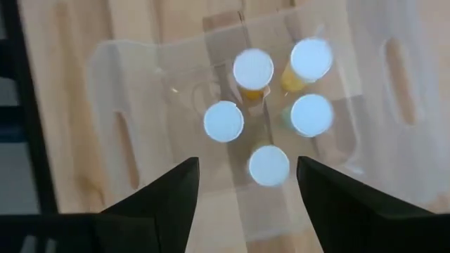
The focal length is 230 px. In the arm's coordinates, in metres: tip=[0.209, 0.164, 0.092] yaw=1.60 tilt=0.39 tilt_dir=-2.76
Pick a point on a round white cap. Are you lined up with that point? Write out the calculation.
Round white cap: pixel (254, 63)
Spot straight below the gripper: (253, 155)
Gap right in the image ≈ 0.000 m
Gap up in the image ≈ 0.059 m
Image right, in the arm's axes = (cos(yaw), sin(yaw)) = (cos(1.60), sin(1.60)) = (-0.029, 1.000)
Image up, in the arm's axes = (-sin(yaw), cos(yaw)) = (-1.000, -0.029)
Move = gap right · image right + gap up · image up = 0.000 · (-0.029, 1.000) + 0.059 · (-1.000, -0.029) = (-0.059, -0.002) m
New position = tip + move = (0.209, 0.164) + (-0.059, -0.002) = (0.150, 0.162) m
Distance to move = √((-0.059)² + (-0.002)²) = 0.059 m
Lined up (within 0.02 m)? 0.059 ≥ 0.02, so no
